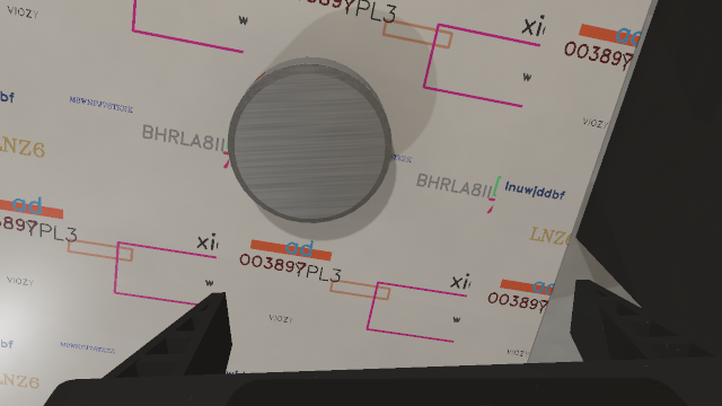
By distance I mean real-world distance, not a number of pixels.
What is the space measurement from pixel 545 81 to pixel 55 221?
292 millimetres

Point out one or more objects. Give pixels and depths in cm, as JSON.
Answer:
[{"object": "can", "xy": [309, 140], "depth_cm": 31.1}]

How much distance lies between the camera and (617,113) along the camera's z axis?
1021 mm

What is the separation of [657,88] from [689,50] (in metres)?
0.08

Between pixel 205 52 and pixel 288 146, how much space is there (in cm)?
7.1

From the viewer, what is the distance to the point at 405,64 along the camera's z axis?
0.34 m

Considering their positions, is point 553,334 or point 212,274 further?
point 553,334

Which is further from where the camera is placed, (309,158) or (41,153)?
(41,153)

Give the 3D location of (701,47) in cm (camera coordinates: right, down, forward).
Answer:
(46.3, -21.1, 83.3)

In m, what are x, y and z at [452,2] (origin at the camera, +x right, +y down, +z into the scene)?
(0.049, -0.106, 0.325)

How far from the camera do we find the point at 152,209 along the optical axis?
0.36 m

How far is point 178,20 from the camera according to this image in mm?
321

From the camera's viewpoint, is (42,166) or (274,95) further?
(42,166)

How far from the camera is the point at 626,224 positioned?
941 mm

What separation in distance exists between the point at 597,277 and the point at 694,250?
361 mm

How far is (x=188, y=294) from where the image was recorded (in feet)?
1.24

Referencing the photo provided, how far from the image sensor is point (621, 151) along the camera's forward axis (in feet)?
3.26

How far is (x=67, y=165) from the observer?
34.5 cm
